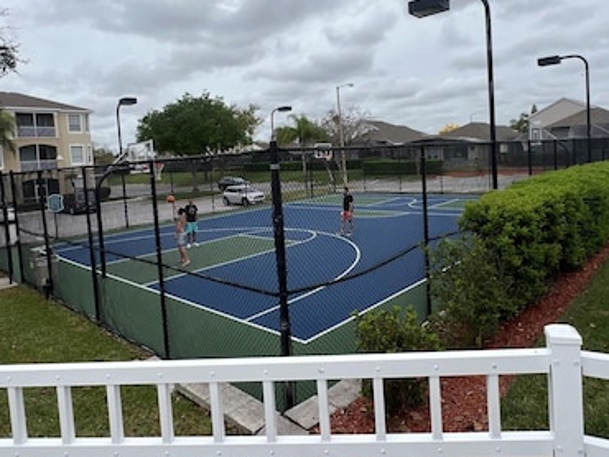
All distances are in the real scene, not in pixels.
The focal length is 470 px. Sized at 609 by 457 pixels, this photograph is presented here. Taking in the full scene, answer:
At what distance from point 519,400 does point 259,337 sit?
15.1 feet

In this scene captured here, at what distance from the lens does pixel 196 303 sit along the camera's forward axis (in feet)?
33.5

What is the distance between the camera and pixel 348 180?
6.57 meters

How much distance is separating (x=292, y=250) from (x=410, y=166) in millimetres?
3925

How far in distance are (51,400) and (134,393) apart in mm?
836

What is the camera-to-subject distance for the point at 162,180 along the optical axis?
7.17 metres

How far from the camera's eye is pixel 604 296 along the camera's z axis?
21.4 ft

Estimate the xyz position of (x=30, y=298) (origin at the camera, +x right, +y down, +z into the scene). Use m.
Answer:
(-5.64, 1.38, 10.30)

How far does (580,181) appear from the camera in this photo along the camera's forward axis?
7890mm

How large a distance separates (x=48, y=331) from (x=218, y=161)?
4.72m

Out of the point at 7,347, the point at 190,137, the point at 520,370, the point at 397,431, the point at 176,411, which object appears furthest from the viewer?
the point at 190,137

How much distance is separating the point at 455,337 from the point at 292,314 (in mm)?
4162

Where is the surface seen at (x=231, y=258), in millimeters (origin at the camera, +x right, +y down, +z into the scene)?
(-2054, 802, 13781)

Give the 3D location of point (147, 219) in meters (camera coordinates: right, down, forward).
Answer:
(-3.08, -0.22, 9.55)

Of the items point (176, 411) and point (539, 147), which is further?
point (539, 147)

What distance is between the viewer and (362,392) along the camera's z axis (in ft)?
14.4

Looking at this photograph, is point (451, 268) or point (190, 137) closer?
point (451, 268)

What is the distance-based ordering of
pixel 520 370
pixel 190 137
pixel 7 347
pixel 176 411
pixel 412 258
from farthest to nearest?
1. pixel 190 137
2. pixel 412 258
3. pixel 7 347
4. pixel 176 411
5. pixel 520 370

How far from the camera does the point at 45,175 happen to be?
9.89 metres

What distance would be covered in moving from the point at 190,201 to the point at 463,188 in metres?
12.2

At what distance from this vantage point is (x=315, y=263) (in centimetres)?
1169

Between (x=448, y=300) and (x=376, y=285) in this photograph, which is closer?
(x=448, y=300)

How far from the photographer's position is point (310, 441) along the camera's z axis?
1902mm
